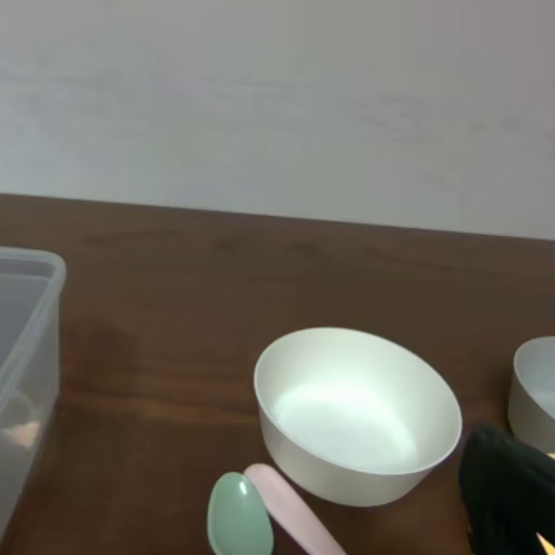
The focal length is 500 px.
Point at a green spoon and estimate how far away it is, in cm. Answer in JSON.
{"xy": [241, 531], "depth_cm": 25.7}
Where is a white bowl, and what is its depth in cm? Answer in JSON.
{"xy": [361, 417], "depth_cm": 33.9}
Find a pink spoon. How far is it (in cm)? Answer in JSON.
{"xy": [289, 509], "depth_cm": 27.0}
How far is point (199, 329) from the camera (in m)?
0.412
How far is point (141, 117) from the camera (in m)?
0.547
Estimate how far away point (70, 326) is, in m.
0.401
